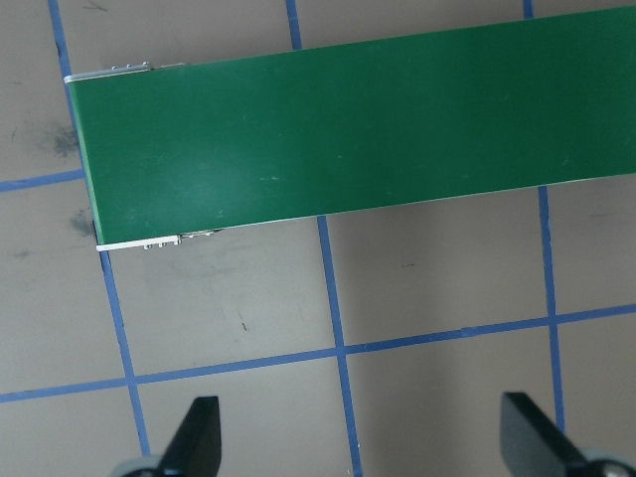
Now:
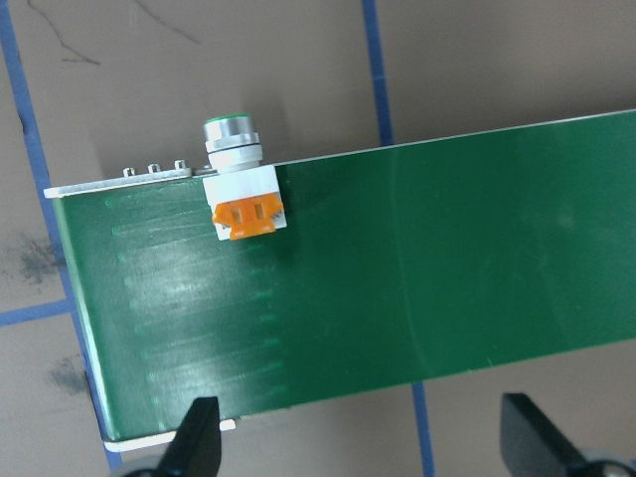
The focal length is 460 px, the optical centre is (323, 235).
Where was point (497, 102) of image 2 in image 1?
[382, 36]
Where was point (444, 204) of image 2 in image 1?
[317, 93]
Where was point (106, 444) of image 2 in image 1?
[98, 246]
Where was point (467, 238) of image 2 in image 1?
[334, 117]
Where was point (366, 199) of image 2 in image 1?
[264, 88]
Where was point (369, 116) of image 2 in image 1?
[287, 45]
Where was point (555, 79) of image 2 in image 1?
[426, 18]
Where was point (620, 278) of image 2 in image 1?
[447, 150]
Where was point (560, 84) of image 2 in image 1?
[431, 23]
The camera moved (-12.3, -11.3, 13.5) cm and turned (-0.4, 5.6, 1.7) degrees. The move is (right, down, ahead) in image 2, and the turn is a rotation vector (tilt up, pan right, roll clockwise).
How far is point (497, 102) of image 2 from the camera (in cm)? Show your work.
Match in image 1: (382, 36)
Lens distortion: small
With the camera's turn undone = (382, 36) rotated by (0.4, -5.6, -1.7) degrees = (331, 33)
Disparity in x = 331 - 497 = -166 px
Pixels from centre = 331 - 323 = 8 px
Depth = (focal length * move right - pixels from centre * move ahead) / disparity = (460 * (-12.3) - 8 * 13.5) / (-166) = (-5658 - 108) / (-166) = -5766 / (-166) = 34.7 cm
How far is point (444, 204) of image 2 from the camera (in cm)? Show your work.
Match in image 1: (317, 93)
Lens distortion: small
With the camera's turn undone = (317, 93) rotated by (0.4, -5.6, -1.7) degrees = (267, 89)
Disparity in x = 267 - 444 = -177 px
Pixels from centre = 267 - 323 = -56 px
Depth = (focal length * move right - pixels from centre * move ahead) / disparity = (460 * (-12.3) - (-56) * 13.5) / (-177) = (-5658 - (-756)) / (-177) = -4902 / (-177) = 27.7 cm
